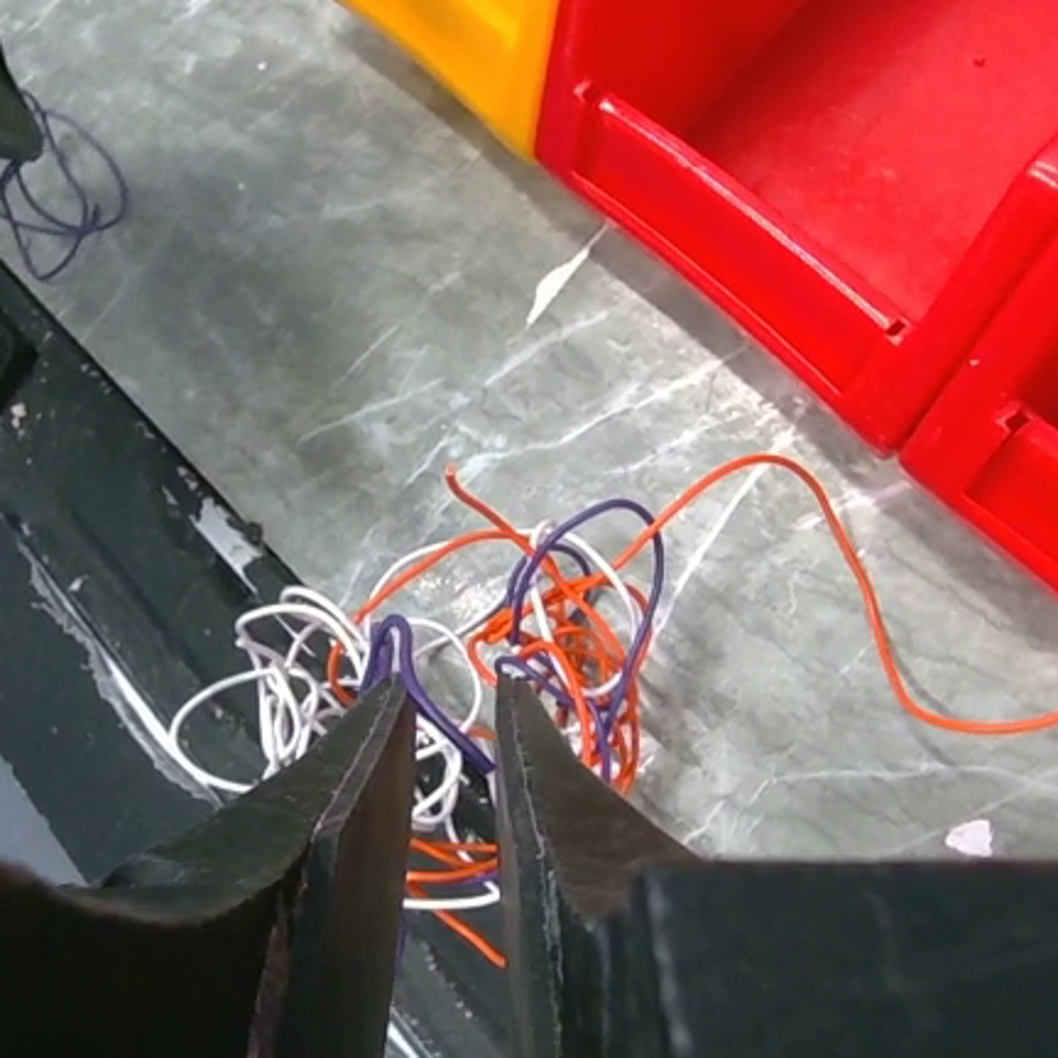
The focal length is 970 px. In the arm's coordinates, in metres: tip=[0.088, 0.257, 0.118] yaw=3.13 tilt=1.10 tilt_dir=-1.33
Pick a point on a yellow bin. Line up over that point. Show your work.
Yellow bin: at (481, 42)
Spot straight below the gripper: (656, 717)
Offset right in the image: about -0.027 m
Offset up in the image: about 0.169 m
Image right, in the arm's axes = (cos(yaw), sin(yaw)) = (cos(3.13), sin(3.13)) = (-1.000, 0.012)
Image up, in the arm's axes = (-sin(yaw), cos(yaw)) = (-0.012, -1.000)
Move = offset right * image right + offset up * image up = -0.027 * (-1.000, 0.012) + 0.169 * (-0.012, -1.000) = (0.025, -0.169) m
New position = tip + move = (0.088, 0.257) + (0.025, -0.169) = (0.113, 0.088) m
Distance to move = sqrt(0.025^2 + (-0.169)^2) = 0.171 m
Already lined up (within 0.02 m)? 0.171 >= 0.02, so no
